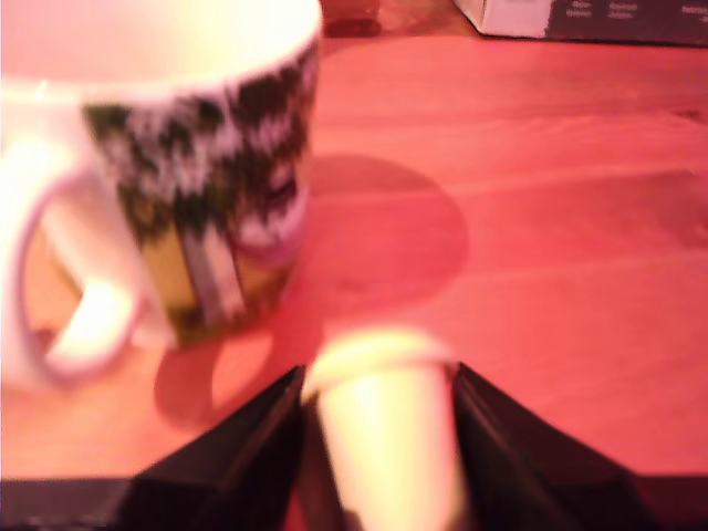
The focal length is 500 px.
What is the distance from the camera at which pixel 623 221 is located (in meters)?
0.20

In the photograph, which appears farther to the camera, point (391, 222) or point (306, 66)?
point (391, 222)

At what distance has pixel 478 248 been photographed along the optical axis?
0.591 feet

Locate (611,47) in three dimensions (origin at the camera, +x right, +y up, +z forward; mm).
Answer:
(159, 140, 314)

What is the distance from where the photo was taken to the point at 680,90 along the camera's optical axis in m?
0.28

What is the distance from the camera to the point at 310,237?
177 mm

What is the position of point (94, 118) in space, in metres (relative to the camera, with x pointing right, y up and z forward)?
(-0.043, 0.025, 0.082)

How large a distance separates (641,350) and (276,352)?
11.1cm

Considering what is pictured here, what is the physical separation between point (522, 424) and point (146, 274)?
0.275ft

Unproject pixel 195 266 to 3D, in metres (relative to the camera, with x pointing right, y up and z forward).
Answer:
(-0.037, 0.001, 0.113)

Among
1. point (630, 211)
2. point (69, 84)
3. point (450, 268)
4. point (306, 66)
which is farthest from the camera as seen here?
point (630, 211)

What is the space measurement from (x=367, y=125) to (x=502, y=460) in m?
0.17

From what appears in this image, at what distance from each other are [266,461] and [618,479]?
0.06m

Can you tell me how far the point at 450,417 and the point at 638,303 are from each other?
9.9 centimetres

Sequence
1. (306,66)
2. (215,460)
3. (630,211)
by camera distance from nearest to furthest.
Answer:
1. (215,460)
2. (306,66)
3. (630,211)

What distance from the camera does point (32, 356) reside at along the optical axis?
8.6 cm

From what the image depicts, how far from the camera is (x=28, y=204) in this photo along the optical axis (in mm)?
82

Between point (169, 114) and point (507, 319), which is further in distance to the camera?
point (507, 319)

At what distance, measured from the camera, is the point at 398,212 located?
0.19 meters

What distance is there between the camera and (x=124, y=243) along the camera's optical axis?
10.2 cm

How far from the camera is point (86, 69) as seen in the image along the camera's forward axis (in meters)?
0.14

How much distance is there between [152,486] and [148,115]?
0.191 feet

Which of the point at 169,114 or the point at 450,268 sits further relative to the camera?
the point at 450,268
